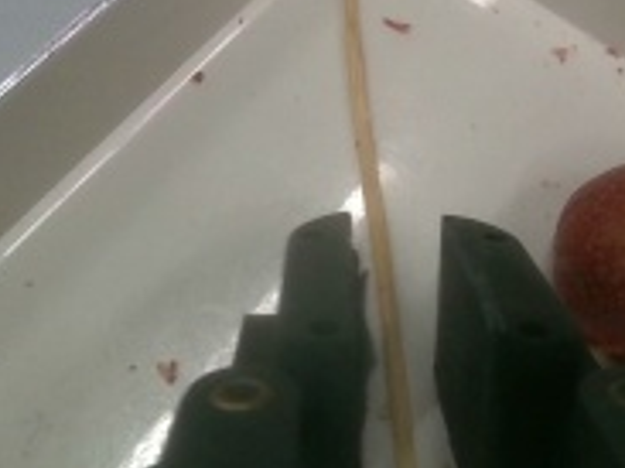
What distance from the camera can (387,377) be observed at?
0.363ft

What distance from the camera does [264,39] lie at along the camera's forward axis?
13.2 cm

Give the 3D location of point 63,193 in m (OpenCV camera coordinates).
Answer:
(-0.040, -0.007, 0.119)

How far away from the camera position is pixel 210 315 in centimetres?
11.3

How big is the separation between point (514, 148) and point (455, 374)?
0.177 ft

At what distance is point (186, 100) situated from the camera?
12.7 centimetres

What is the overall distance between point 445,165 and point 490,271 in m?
0.045

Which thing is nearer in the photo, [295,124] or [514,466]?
[514,466]

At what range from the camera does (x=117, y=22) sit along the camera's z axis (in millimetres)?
116

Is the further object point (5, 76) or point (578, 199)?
point (5, 76)

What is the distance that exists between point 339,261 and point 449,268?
0.64 inches

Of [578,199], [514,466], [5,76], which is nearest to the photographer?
[514,466]

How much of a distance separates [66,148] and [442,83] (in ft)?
0.211

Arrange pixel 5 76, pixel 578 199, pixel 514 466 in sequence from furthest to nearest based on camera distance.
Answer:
1. pixel 5 76
2. pixel 578 199
3. pixel 514 466

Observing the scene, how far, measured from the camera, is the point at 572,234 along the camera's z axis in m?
0.105

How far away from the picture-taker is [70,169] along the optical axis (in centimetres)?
12.0

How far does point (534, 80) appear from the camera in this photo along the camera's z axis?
0.131 metres

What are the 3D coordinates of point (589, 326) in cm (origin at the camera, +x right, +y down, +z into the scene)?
(3.9, 1.3, 10.5)

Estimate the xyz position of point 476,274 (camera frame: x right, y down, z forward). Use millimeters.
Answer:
(18, 4, 81)

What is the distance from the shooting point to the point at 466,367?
81 mm

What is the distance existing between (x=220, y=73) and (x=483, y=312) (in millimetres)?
72

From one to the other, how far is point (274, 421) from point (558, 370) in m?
0.030

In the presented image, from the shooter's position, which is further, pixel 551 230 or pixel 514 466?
pixel 551 230
